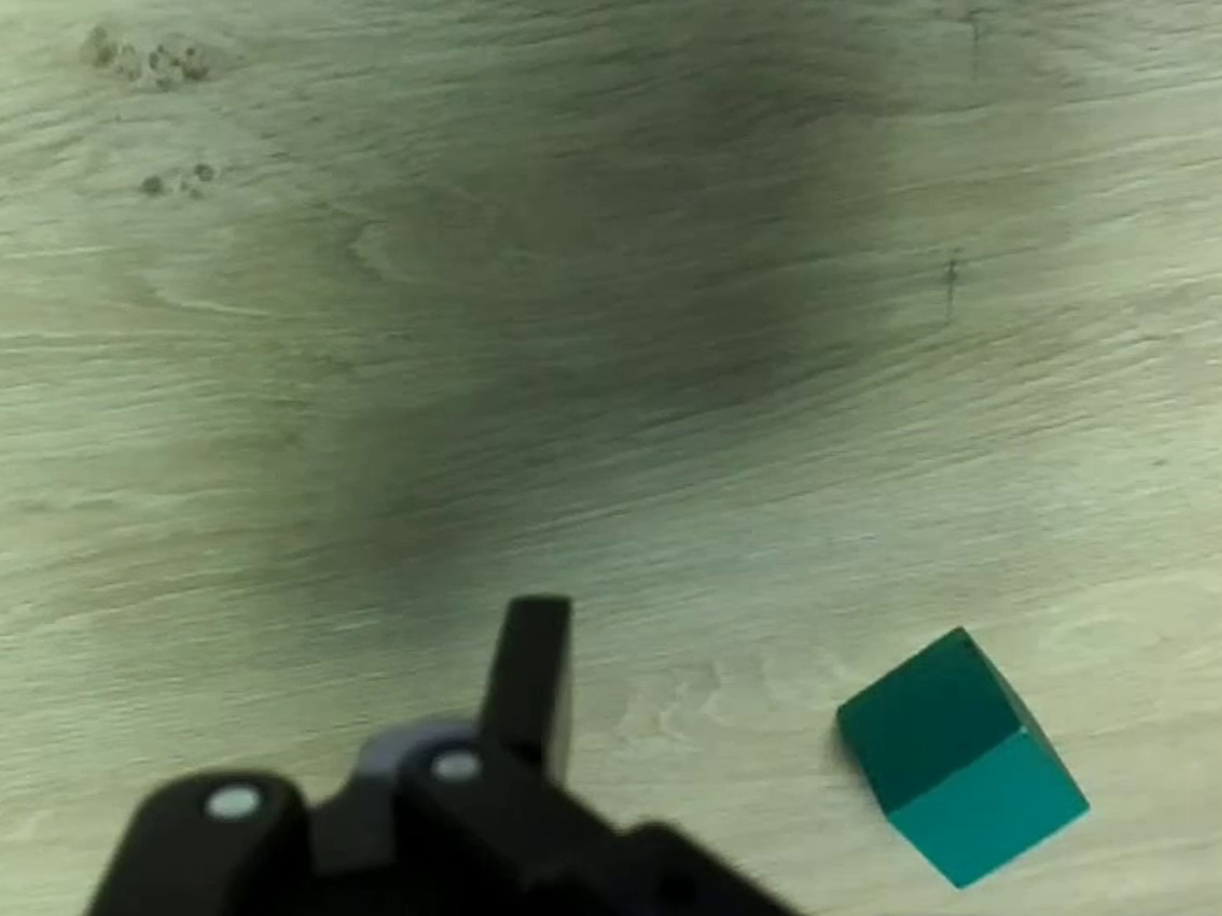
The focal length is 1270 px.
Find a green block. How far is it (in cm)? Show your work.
Pixel: (972, 785)
Edges: (896, 668), (1017, 855)
Apparent size = √((1017 - 896)² + (855 - 668)²) = 223 px
Actual size ≈ 6.9 cm
Depth = focal length · actual size / apparent size = 1270 · 6.9 / 223 = 39.3 cm
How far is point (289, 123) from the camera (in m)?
0.288
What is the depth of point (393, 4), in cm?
27.9
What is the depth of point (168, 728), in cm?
37.6
